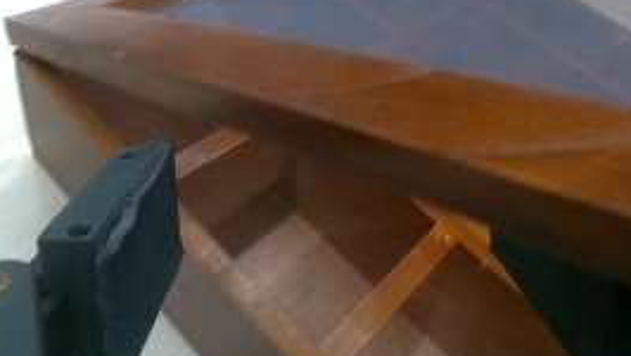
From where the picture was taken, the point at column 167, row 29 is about 13 centimeters away.
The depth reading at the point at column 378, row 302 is 13 centimeters.
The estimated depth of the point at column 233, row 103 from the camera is 9 centimeters.
